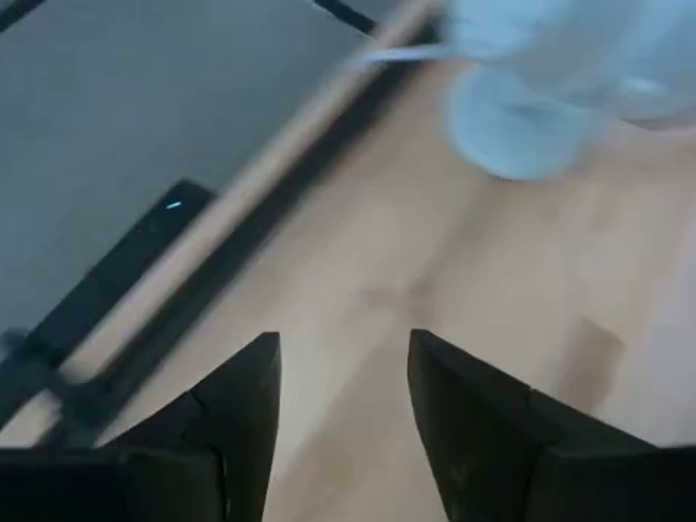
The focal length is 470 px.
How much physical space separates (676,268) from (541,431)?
1.141 ft

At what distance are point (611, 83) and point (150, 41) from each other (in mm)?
1584

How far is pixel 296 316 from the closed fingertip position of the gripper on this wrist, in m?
0.192

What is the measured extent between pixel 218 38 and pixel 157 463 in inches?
67.04

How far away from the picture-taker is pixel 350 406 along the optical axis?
282mm

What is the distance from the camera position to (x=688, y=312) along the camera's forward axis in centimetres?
33.4

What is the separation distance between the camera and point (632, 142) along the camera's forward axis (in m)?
0.385

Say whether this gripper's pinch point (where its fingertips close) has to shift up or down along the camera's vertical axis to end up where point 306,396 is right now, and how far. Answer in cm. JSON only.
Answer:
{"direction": "down", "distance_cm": 6.1}

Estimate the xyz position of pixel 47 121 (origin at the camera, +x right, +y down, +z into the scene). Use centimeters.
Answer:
(-89.9, -41.9, 132.3)

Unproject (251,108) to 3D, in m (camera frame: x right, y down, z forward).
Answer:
(-0.298, -0.468, 1.422)

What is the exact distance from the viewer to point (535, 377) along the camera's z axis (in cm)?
30.3

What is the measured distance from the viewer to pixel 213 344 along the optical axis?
0.285 m

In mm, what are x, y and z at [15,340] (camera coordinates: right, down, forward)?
(-190, 45, 251)

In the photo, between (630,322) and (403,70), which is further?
(403,70)

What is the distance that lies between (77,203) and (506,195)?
1242 mm

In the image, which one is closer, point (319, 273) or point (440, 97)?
point (319, 273)

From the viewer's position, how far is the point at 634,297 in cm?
33.3

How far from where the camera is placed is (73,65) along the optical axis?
1407mm

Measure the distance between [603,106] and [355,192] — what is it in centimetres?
15.5

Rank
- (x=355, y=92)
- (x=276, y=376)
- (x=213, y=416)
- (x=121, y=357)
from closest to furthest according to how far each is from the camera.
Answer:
(x=213, y=416) → (x=276, y=376) → (x=121, y=357) → (x=355, y=92)

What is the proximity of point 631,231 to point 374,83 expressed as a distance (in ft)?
0.708

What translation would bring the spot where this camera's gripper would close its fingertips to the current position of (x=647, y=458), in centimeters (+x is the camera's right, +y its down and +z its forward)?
(2.7, -0.2, -6.5)

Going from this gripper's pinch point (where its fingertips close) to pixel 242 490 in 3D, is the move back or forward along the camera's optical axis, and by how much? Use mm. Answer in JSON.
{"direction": "back", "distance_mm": 43}

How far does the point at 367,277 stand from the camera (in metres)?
0.315

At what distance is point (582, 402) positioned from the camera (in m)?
0.301

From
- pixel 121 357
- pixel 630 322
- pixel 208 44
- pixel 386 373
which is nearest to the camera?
pixel 121 357

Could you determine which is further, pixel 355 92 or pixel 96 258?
pixel 96 258
